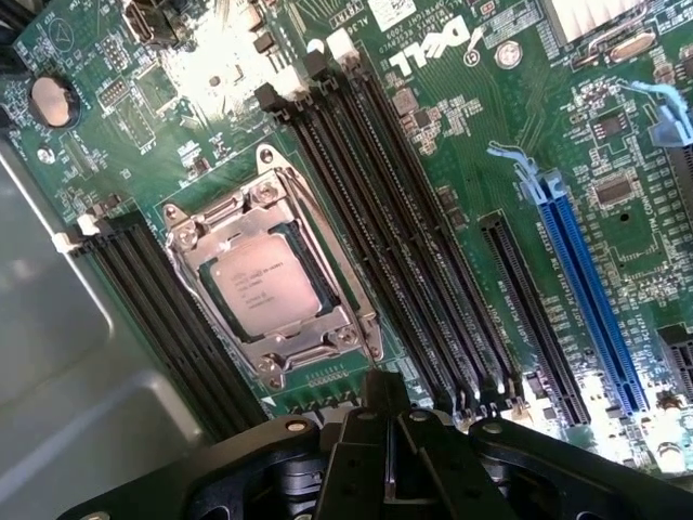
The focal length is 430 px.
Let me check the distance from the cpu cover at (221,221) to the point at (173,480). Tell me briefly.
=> That's roughly 116 mm.
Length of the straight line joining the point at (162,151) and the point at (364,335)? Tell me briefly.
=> roughly 117 mm
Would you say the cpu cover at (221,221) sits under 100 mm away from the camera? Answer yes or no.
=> no
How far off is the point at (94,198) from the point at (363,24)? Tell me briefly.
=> That's roughly 147 mm.
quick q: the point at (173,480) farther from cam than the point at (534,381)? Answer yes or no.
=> no
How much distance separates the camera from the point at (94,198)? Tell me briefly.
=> The point at (94,198) sits about 201 mm away.
